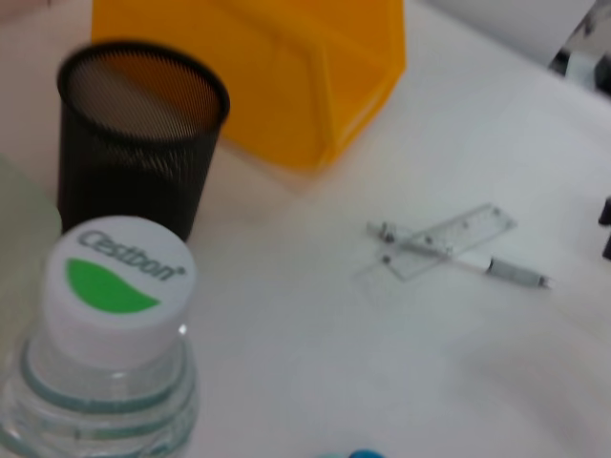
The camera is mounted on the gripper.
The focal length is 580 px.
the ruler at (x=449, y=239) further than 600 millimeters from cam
no

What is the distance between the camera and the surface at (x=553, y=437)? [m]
0.352

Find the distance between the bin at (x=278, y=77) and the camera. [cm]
37.0

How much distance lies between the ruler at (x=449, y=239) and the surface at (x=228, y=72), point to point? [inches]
8.0

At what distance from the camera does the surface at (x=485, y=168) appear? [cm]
52.2

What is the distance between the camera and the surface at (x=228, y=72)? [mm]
387

